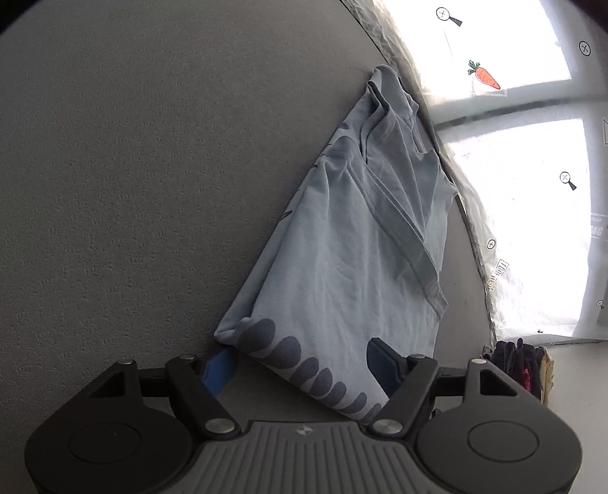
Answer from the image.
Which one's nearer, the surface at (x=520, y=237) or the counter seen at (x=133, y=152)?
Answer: the counter seen at (x=133, y=152)
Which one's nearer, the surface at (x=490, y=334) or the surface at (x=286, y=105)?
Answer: the surface at (x=286, y=105)
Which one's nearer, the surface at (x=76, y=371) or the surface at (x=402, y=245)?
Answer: the surface at (x=76, y=371)
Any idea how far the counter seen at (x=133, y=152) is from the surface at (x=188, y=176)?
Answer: about 2.9 centimeters
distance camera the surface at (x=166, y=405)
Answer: about 10.2 centimeters
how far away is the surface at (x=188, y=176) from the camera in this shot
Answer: about 11.5 centimeters
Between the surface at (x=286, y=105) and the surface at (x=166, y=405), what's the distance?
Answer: about 18.6 centimeters
